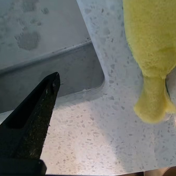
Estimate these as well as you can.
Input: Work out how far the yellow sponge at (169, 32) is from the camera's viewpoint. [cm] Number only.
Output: 10.0
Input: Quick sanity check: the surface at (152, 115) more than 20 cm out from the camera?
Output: no
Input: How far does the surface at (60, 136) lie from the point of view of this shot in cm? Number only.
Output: 17.7
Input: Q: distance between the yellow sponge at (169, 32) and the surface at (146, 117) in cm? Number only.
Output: 5.9
